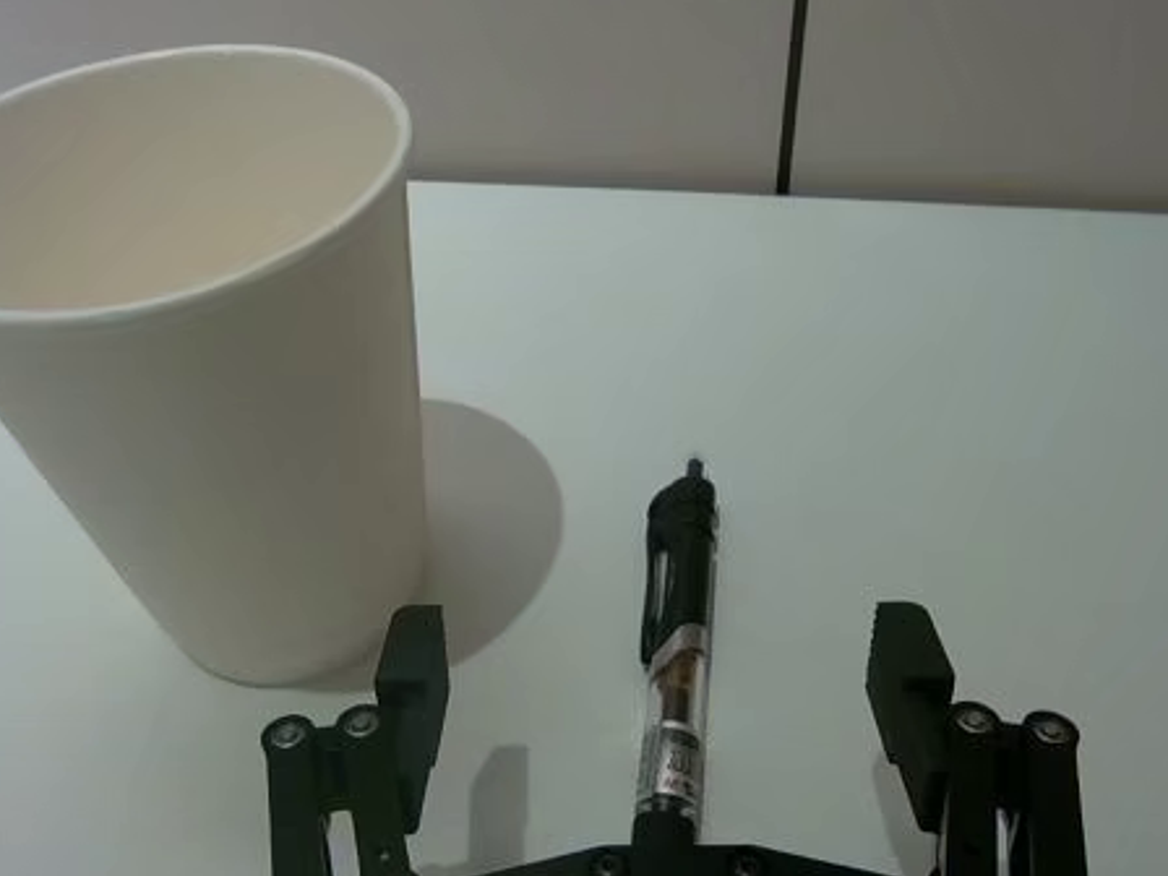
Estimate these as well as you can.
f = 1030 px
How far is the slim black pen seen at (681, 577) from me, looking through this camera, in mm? That's 230 mm.
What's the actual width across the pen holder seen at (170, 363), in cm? About 7.8 cm, judging by the image.
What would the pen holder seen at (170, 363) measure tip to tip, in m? It's 0.118 m long.
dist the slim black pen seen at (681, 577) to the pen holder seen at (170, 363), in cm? 12.3 cm or so.
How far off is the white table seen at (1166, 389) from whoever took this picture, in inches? Roughly 11.2 in.
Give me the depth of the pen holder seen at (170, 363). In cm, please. Depth: 14.8 cm.
